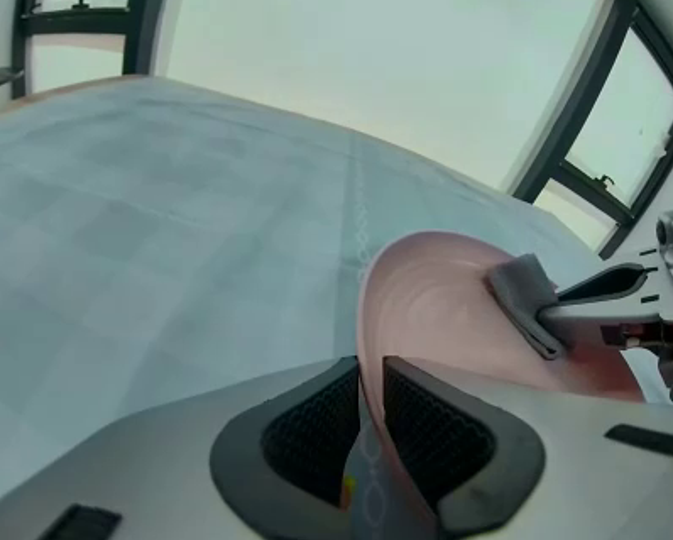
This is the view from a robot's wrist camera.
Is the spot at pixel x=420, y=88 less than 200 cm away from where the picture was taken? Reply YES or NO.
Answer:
YES
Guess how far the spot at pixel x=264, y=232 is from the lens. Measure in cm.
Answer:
20
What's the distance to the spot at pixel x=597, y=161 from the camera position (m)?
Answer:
0.77
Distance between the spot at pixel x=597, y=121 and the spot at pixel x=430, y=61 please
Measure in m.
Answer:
0.84
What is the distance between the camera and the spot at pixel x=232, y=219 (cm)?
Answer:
20
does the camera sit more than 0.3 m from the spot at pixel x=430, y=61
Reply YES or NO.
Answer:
YES
